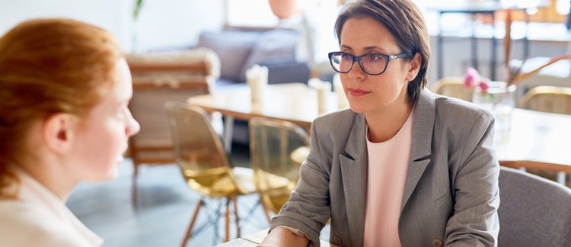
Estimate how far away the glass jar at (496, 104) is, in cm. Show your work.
Edge pixels: (495, 81), (496, 131)
Real size ~ 20.2 cm
Size in the image = sqrt((496 - 495)**2 + (131 - 81)**2) = 50 px
Focal length ~ 710 px
Depth = focal length * real size / size in the image = 710 * 20.2 / 50 = 286.8 cm
